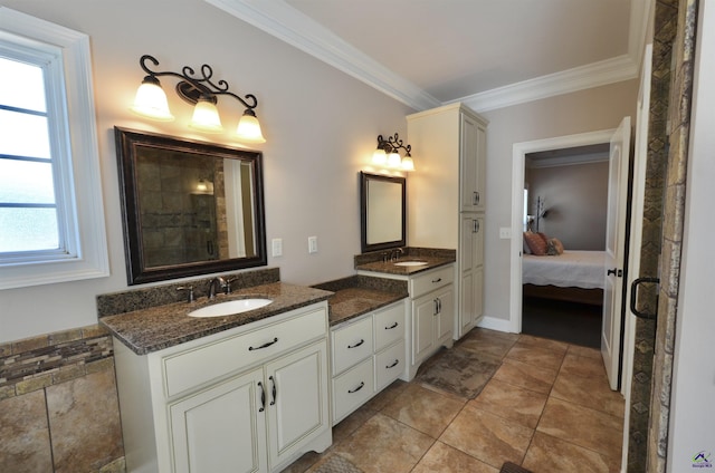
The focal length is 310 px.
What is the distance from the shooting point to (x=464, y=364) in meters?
2.71

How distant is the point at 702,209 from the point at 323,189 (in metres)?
1.99

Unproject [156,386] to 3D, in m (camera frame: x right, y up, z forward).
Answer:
(-0.71, -0.53, 1.09)

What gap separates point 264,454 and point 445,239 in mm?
2305

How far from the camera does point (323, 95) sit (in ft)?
7.66

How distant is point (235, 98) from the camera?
1812mm

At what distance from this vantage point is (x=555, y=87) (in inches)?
118

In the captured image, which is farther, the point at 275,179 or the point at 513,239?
the point at 513,239

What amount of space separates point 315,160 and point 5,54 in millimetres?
1526

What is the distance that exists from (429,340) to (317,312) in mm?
1372

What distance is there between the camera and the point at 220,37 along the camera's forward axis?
68.5 inches

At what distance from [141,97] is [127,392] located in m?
1.29

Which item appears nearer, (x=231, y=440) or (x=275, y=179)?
(x=231, y=440)

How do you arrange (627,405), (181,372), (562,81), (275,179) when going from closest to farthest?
(181,372)
(627,405)
(275,179)
(562,81)

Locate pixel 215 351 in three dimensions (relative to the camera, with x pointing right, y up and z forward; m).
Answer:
(-0.57, -0.46, 1.23)

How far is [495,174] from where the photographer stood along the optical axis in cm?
341

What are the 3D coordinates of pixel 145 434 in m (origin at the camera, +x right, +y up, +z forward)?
(-0.83, -0.78, 1.20)

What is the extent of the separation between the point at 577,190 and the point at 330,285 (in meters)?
6.50

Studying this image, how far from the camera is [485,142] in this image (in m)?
3.40

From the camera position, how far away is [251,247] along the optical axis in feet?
6.29

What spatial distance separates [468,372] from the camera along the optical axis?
2.58m

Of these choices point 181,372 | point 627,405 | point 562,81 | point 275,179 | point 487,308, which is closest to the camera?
point 181,372

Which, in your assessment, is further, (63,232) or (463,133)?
(463,133)
